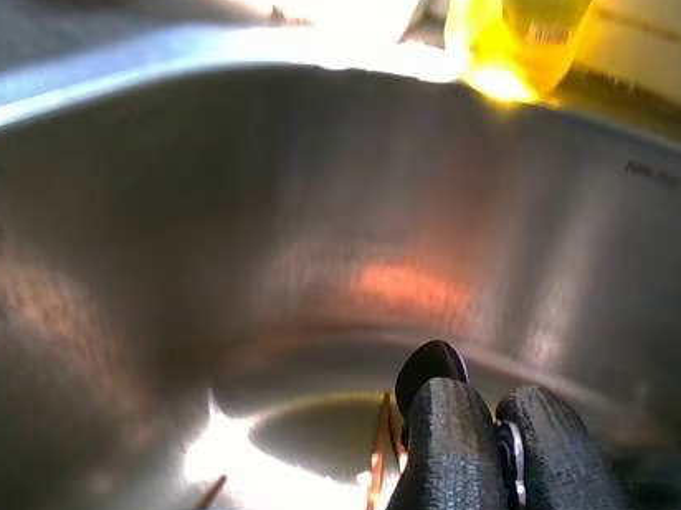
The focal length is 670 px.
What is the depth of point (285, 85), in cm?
32.3
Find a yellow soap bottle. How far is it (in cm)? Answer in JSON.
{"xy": [516, 15], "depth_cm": 32.7}
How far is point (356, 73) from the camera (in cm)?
33.9
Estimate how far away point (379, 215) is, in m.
0.382
